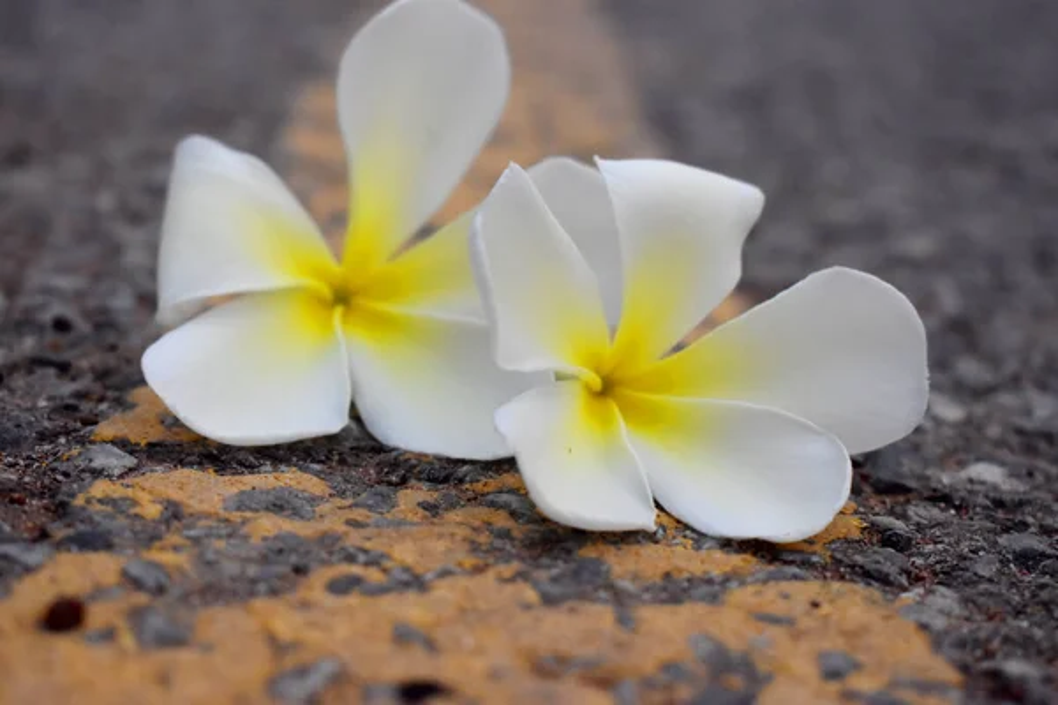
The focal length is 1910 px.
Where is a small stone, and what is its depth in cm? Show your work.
Position in the image: (275, 503)
Opposite edges: (224, 501), (321, 501)
Apparent size = 321 - 224 = 97 px
Real size ≈ 1.4 cm
Distance from the camera = focal length * real size / apparent size = 1910 * 1.4 / 97 = 27.6 cm
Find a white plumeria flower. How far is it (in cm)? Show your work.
Position in the image: (700, 397)
Opposite edges: (475, 252), (887, 443)
Apparent size = sqrt((887 - 475)^2 + (443 - 252)^2) = 454 px
Real size ≈ 6.4 cm
Distance from the camera = focal length * real size / apparent size = 1910 * 6.4 / 454 = 26.9 cm
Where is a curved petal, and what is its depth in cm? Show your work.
Position in the image: (815, 360)
Opposite edges: (625, 381), (924, 360)
Apparent size = sqrt((924 - 625)^2 + (381 - 360)^2) = 300 px
Real size ≈ 4.3 cm
Distance from the camera = focal length * real size / apparent size = 1910 * 4.3 / 300 = 27.4 cm
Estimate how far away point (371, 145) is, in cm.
30.2
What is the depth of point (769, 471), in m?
0.266
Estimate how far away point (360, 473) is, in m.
0.287
